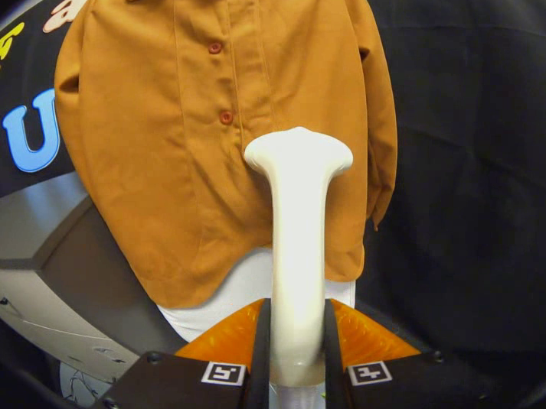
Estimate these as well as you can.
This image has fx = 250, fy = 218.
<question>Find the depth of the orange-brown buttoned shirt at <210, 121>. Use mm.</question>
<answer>roughly 252 mm</answer>
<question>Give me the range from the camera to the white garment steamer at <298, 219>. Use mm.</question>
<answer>roughly 145 mm</answer>
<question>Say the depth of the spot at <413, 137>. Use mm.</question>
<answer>roughly 601 mm</answer>
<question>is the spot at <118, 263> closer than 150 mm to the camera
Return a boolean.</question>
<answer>false</answer>
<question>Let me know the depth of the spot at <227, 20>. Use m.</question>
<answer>roughly 0.205 m</answer>
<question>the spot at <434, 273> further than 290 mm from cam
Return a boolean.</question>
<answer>true</answer>
